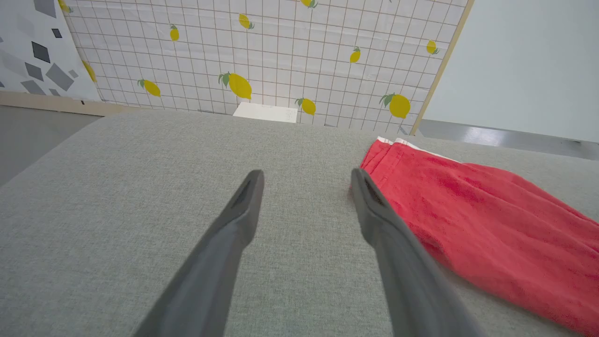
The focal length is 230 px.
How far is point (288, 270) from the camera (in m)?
0.175
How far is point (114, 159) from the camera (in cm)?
26.7
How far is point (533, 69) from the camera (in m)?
0.891
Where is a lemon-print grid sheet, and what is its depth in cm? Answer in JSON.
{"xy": [262, 51], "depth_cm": 75.3}
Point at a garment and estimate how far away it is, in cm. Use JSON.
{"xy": [478, 220], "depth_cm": 20.8}
